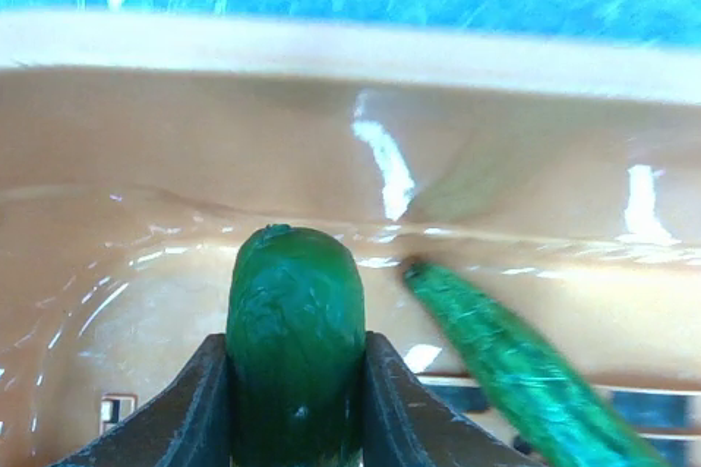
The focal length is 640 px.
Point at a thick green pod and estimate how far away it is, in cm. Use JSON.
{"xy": [294, 306], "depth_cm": 11.9}
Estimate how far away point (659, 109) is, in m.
0.096
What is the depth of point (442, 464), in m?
0.077
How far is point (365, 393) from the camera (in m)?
0.117
